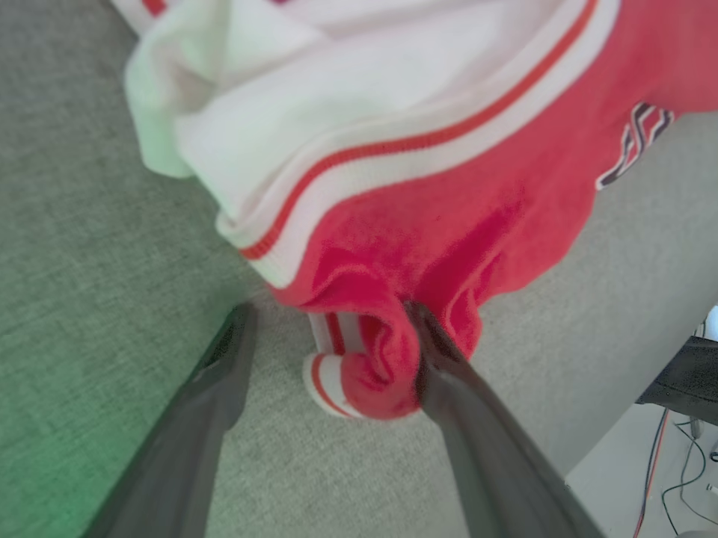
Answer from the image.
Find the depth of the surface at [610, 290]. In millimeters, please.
212 mm
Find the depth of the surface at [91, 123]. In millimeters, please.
83 mm
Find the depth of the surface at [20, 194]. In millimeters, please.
78 mm
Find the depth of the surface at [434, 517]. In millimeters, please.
168 mm
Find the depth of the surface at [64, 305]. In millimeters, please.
84 mm
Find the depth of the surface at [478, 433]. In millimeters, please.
69 mm
